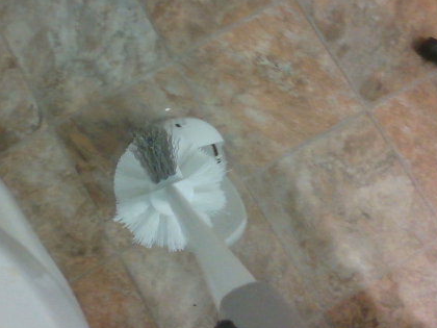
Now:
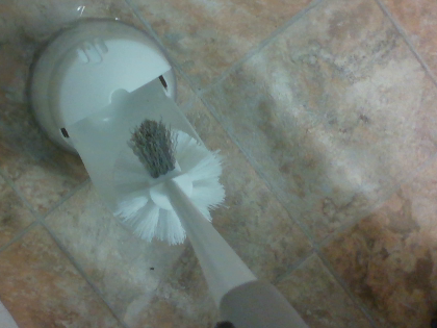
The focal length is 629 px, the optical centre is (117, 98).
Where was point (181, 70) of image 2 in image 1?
[233, 160]
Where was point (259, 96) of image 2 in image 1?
[288, 186]
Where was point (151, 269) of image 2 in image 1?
[194, 305]
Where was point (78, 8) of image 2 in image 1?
[167, 109]
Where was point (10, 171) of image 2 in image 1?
[104, 214]
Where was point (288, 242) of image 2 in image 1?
[300, 301]
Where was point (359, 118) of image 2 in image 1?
[362, 214]
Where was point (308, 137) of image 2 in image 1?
[322, 223]
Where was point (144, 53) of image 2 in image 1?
[206, 132]
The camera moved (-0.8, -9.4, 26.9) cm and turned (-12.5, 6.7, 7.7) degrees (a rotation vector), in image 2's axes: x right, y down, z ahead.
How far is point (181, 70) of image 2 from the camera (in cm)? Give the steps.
In image 1: (233, 160)
Lens distortion: small
Corrected for the turn = (233, 160) rotated by (12.5, -6.7, -7.7) degrees = (156, 11)
Shift in y = 11 − 70 = -59 px
Pixels from centre = 11 − 98 = -87 px
Depth = (focal length × move down − pixels from centre × move ahead) ÷ shift = (629 × (-9.4) − (-87) × 26.9) ÷ (-59) = (-5912.6 − (-2340.3)) ÷ (-59) = -3572.3 ÷ (-59) = 60.5 cm
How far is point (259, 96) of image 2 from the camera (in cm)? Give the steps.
In image 1: (288, 186)
Lens distortion: small
Corrected for the turn = (288, 186) rotated by (12.5, -6.7, -7.7) degrees = (211, 30)
Shift in y = 30 − 96 = -66 px
Pixels from centre = 30 − 98 = -68 px
Depth = (focal length × move down − pixels from centre × move ahead) ÷ shift = (629 × (-9.4) − (-68) × 26.9) ÷ (-66) = (-5912.6 − (-1829.2)) ÷ (-66) = -4083.4 ÷ (-66) = 61.9 cm
